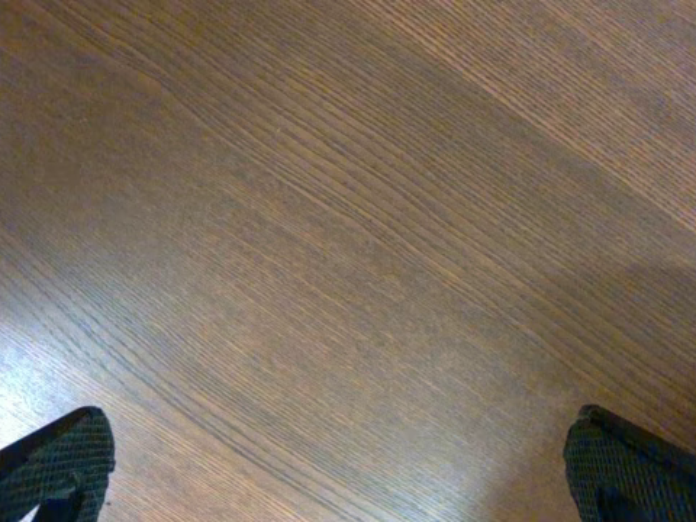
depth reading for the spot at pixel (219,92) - 28.3 centimetres
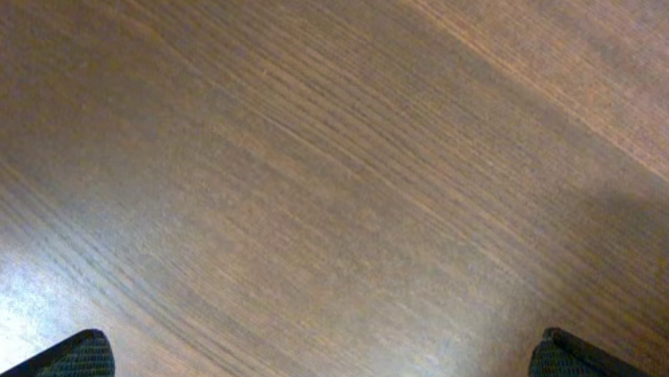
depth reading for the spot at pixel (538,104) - 27.4 centimetres
